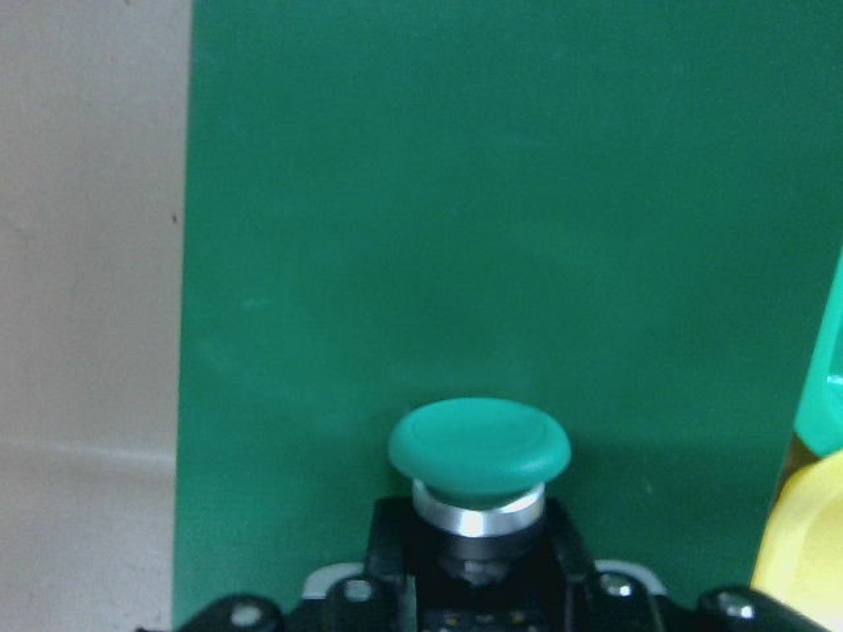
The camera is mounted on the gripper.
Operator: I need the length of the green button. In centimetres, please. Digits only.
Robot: 3.9
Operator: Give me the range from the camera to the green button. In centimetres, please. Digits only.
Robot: 12.7
